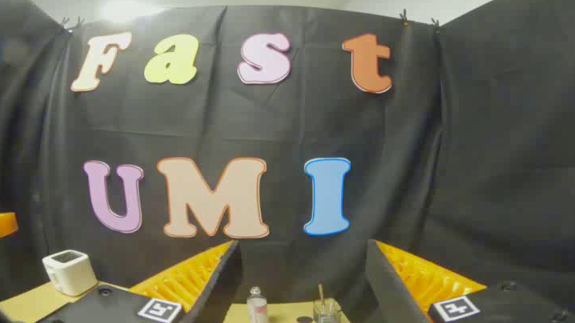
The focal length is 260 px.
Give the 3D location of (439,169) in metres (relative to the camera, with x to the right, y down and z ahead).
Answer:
(0.607, 0.048, 0.907)

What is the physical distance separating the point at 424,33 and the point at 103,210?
1.639 meters

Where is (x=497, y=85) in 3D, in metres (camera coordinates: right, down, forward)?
(0.731, -0.280, 0.635)

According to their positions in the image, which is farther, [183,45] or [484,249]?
[183,45]

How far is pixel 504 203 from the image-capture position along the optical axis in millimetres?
582

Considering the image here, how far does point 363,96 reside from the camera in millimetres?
935

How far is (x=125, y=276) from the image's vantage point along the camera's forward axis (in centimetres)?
78.9

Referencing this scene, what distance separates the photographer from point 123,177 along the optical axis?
0.771 m

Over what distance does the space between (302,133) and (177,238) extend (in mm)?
618

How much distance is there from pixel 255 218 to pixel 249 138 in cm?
30.9

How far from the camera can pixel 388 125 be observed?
3.088 feet

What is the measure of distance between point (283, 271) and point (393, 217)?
0.484 m

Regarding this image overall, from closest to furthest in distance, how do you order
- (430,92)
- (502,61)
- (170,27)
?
1. (502,61)
2. (170,27)
3. (430,92)

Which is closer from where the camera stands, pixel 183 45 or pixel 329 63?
pixel 183 45

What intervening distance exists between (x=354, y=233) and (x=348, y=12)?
3.566ft

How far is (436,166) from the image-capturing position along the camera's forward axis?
0.931 metres

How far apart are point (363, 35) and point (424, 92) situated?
387 millimetres

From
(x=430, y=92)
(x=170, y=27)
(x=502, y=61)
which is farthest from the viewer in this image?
(x=430, y=92)

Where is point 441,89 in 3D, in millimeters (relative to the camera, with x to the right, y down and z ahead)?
(672, -346, 933)

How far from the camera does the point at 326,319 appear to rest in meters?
0.673

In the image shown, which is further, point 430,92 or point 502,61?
point 430,92

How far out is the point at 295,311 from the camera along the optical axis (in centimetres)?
80.8

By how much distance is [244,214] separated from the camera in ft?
2.787
